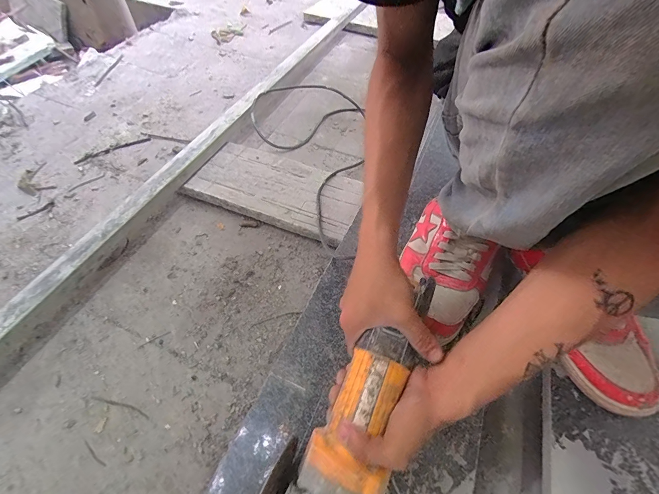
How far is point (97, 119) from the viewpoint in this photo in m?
0.746

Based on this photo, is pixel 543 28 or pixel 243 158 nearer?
pixel 543 28

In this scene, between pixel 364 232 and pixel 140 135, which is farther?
pixel 140 135

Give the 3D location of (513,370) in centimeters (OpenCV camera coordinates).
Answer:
(15.3, 10.2, 25.9)

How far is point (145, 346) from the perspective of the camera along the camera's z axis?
443mm

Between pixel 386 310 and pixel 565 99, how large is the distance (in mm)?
207

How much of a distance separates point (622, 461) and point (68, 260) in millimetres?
724

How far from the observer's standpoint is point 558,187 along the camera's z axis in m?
0.170

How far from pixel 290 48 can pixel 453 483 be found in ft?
3.611

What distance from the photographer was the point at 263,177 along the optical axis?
1.951 ft

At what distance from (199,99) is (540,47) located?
2.822 feet

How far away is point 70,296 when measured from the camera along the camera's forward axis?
18.85 inches

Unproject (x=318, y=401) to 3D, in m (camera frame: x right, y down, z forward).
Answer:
(-0.013, 0.177, 0.356)

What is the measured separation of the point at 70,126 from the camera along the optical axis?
0.735 metres

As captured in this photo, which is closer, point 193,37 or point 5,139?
point 5,139

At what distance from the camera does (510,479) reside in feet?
1.165

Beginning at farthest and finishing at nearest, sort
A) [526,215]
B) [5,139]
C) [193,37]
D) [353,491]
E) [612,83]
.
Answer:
[193,37]
[5,139]
[353,491]
[526,215]
[612,83]

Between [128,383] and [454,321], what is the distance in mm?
427

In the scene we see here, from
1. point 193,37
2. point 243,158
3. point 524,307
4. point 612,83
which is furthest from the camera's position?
point 193,37

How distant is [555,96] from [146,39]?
1.234 meters

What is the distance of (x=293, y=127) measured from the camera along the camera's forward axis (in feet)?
2.433

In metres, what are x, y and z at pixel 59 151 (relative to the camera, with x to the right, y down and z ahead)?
(-0.580, -0.205, 0.668)

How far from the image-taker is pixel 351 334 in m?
0.321
